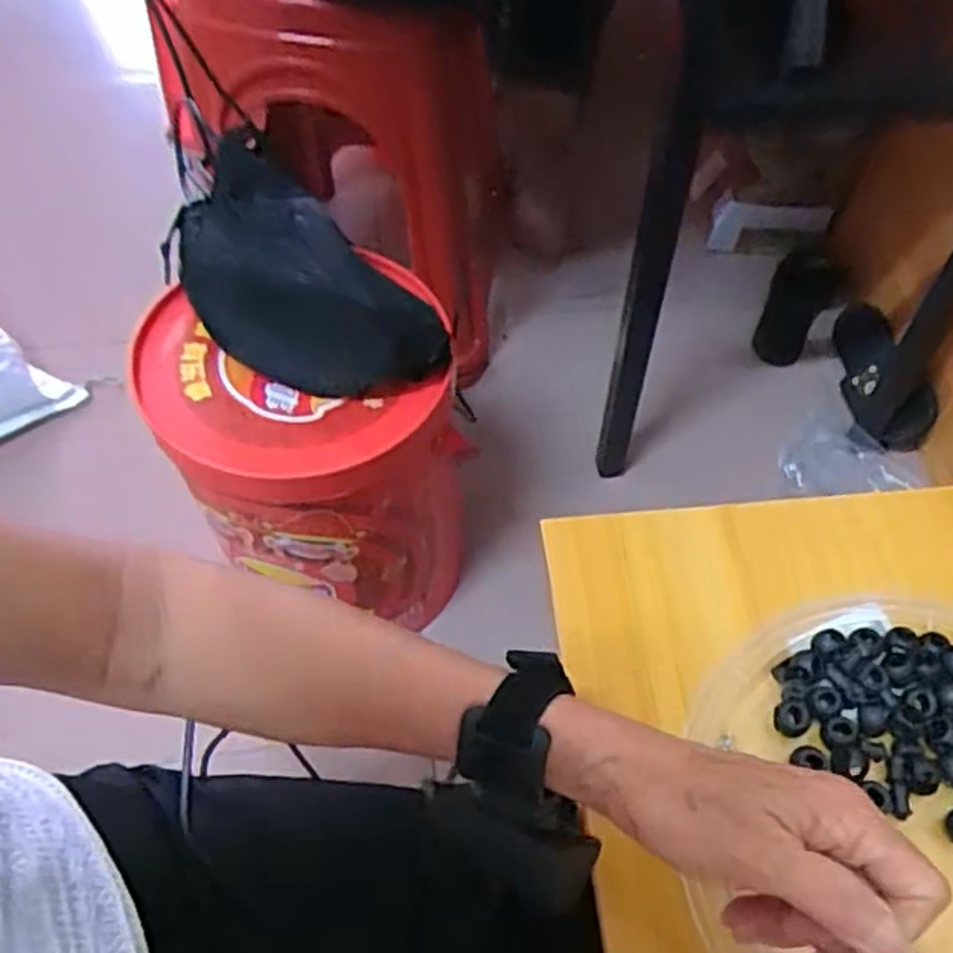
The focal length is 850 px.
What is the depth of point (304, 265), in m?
0.658
